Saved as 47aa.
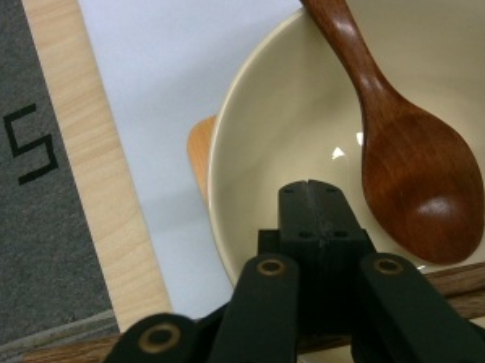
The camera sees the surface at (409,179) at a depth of 12.2 cm.
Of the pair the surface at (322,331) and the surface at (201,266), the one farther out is the surface at (201,266).
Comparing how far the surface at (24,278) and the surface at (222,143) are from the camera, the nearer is the surface at (222,143).
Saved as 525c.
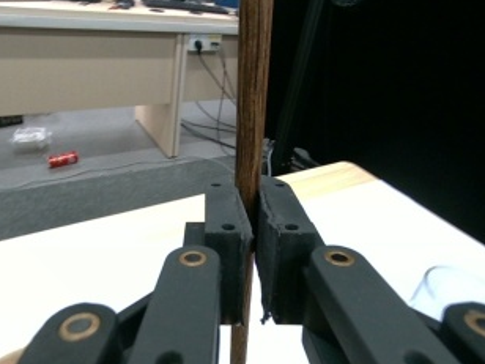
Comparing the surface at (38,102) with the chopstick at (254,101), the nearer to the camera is the chopstick at (254,101).
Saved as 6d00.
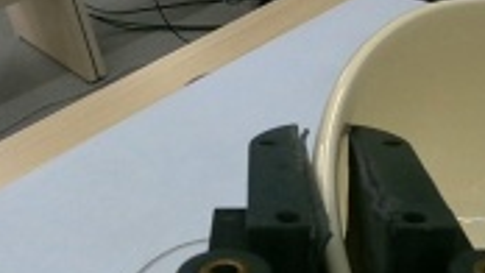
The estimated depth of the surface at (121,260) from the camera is 37.1 cm.
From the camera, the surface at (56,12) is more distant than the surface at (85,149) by 137.5 cm.
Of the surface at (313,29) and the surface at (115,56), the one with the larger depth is the surface at (115,56).
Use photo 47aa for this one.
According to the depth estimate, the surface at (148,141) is 18.8 cm from the camera.
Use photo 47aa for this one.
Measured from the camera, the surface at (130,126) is 19.1 cm away.
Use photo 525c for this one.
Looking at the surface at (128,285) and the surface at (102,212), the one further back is the surface at (102,212).
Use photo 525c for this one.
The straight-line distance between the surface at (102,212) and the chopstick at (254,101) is 148.7 cm.
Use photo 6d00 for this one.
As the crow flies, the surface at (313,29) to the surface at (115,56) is 155.0 cm.
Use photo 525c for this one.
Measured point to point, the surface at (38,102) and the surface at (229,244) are 160.3 cm apart.
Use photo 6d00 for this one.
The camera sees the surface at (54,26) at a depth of 193.2 cm.
